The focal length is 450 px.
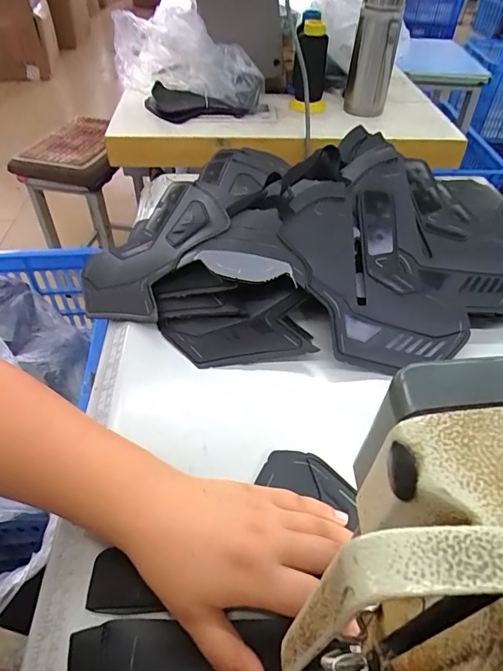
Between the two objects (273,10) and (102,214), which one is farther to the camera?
(102,214)

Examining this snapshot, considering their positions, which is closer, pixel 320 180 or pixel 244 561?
pixel 244 561

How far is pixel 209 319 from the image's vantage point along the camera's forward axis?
424mm

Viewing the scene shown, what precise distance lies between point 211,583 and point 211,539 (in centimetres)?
2.2

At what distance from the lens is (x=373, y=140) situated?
0.51 m

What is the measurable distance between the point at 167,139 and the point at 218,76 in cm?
14.4

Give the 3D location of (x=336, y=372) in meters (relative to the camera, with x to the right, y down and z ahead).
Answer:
(0.078, 0.033, 0.411)

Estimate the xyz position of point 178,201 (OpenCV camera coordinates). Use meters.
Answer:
(-0.078, -0.144, 0.479)

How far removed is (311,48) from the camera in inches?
28.32

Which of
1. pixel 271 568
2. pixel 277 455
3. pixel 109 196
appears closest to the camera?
pixel 271 568

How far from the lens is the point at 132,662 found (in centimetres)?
25.3

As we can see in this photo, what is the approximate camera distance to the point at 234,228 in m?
0.42

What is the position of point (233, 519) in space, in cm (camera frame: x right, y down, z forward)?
(-1.1, 10.9, 27.0)

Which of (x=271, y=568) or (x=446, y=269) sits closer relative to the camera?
(x=271, y=568)

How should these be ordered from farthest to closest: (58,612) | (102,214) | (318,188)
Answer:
(102,214)
(318,188)
(58,612)

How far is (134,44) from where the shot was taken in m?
0.79

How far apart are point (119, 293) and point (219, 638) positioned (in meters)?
0.33

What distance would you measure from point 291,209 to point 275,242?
36 mm

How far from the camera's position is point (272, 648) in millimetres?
260

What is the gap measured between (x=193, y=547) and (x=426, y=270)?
33.8 cm

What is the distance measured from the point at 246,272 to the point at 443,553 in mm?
335

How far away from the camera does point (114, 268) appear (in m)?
0.49

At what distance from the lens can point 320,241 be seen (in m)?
0.42
